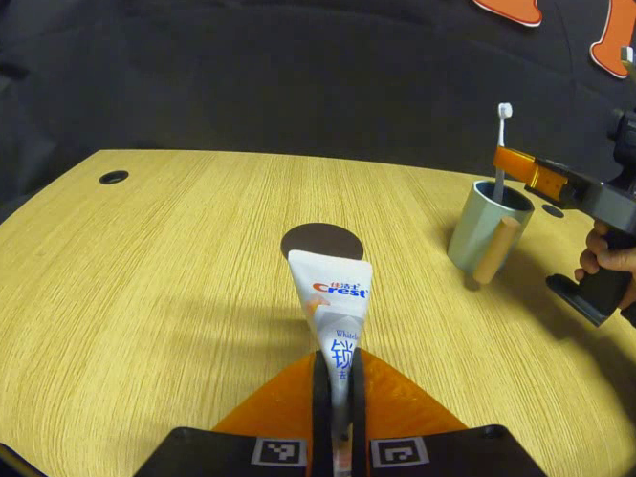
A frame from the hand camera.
Q: I want to know how far pixel (x=207, y=131) is from the camera. (Unit: centimeters) Number only.
A: 64.4
Q: Is the toothpaste tube out past 7 centimeters from the camera? If something is missing from the image, reply "none".
A: Yes.
Q: Give a pixel on the wooden desktop, and its distance along the optical axis in centimeters. If something is missing from the image, reply "none".
A: (x=129, y=301), 30.0 centimeters
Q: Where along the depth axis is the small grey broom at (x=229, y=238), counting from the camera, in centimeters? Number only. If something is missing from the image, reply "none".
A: none
Q: How far into the scene is pixel (x=182, y=423), counting from the camera, in centimeters? Number only.
A: 19.6
